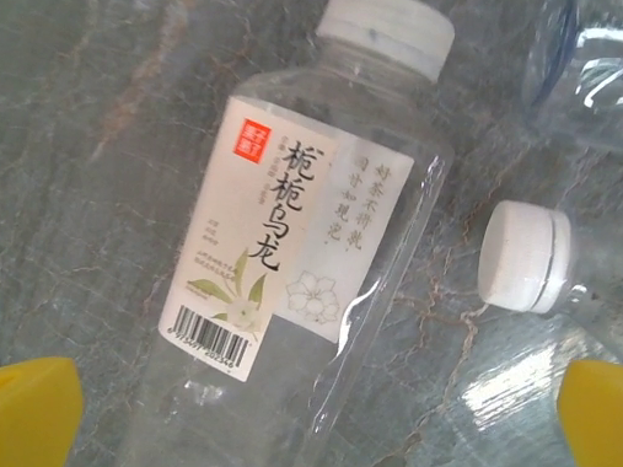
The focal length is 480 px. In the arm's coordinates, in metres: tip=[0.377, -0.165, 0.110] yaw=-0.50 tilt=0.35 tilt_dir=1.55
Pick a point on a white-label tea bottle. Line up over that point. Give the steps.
White-label tea bottle: at (294, 274)
Going straight down, the gripper lands at: (354, 275)
Error right in the image ≈ -0.016 m
Error up in the image ≈ 0.006 m
Image right, in the arm's axes = (cos(yaw), sin(yaw)) = (cos(-0.50), sin(-0.50)) = (0.878, -0.479)
Image up, in the arm's axes = (-sin(yaw), cos(yaw)) = (0.479, 0.878)
Move = error right × image right + error up × image up = -0.016 × (0.878, -0.479) + 0.006 × (0.479, 0.878) = (-0.011, 0.013) m
Target = tip + move = (0.377, -0.165) + (-0.011, 0.013) = (0.366, -0.152) m
Distance to move = √((-0.011)² + 0.013²) = 0.017 m
Lined up before the move (within 0.02 m)? 0.017 < 0.02, so yes
